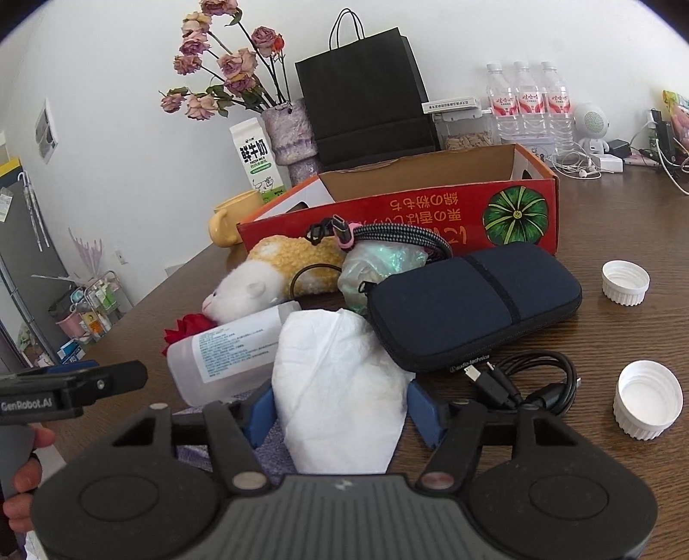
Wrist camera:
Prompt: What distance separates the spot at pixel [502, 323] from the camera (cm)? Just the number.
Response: 15.9

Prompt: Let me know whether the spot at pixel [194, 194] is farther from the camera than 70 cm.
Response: Yep.

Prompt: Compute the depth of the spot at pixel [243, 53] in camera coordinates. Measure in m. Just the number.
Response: 0.476

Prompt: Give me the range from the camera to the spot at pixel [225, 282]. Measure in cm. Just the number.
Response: 25.4

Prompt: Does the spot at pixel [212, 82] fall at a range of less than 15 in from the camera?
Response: Nope.

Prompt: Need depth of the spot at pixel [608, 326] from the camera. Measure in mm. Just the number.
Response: 158

